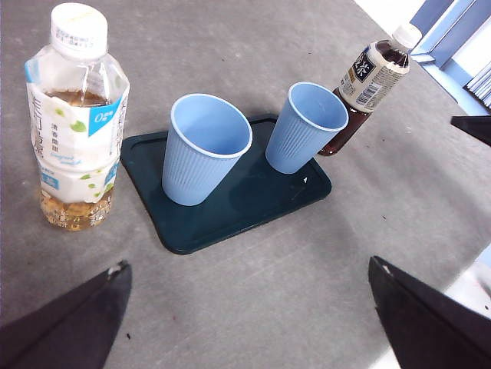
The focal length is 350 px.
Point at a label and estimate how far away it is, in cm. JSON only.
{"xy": [372, 76], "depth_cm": 43.2}
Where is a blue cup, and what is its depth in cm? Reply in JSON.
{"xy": [302, 137], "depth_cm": 43.3}
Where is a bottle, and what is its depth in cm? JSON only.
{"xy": [77, 84], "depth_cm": 22.1}
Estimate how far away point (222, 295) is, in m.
0.366
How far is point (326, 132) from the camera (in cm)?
41.6
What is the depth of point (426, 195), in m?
0.614
